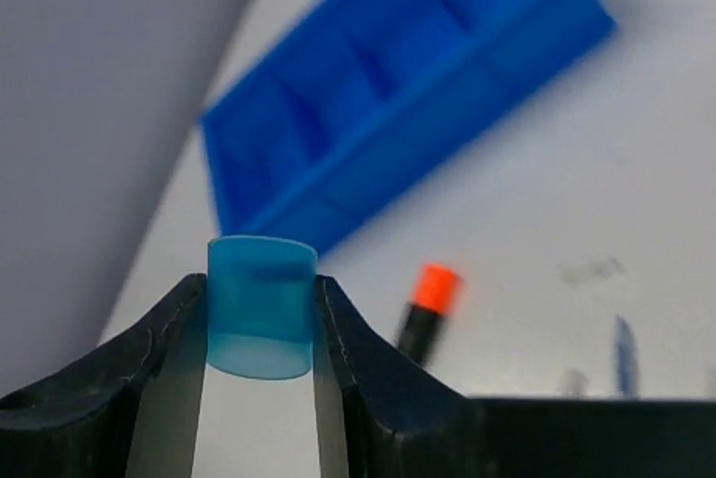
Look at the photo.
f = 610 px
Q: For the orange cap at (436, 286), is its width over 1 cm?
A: Yes.
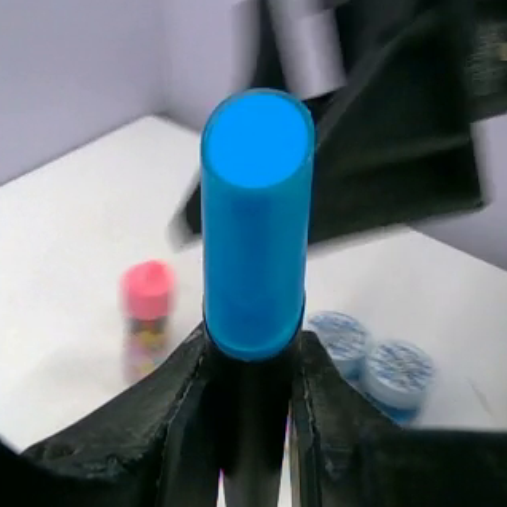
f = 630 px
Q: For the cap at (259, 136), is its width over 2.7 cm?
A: No.
